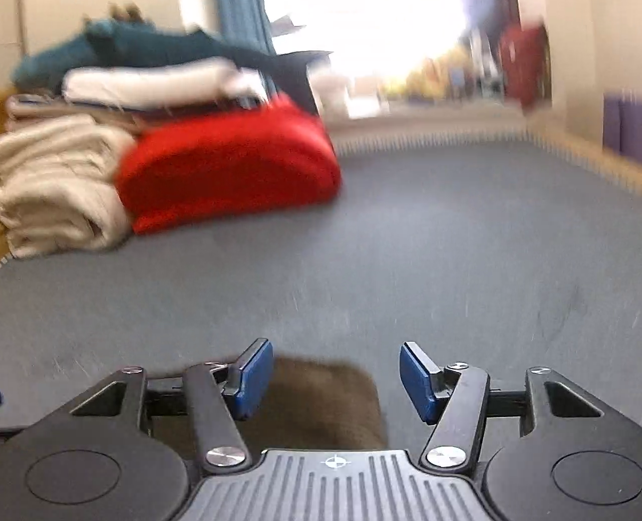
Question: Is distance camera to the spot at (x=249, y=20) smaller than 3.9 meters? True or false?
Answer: true

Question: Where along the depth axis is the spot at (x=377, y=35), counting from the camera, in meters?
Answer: Estimated at 1.900 meters.

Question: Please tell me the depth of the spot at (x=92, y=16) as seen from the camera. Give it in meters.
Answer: I'd estimate 1.044 meters.

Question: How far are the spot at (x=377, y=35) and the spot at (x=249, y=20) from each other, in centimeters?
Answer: My estimate is 76.7 centimeters.

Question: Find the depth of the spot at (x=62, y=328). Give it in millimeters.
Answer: The camera is 612 millimeters from the spot at (x=62, y=328).

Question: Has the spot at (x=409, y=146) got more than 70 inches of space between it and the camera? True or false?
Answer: false

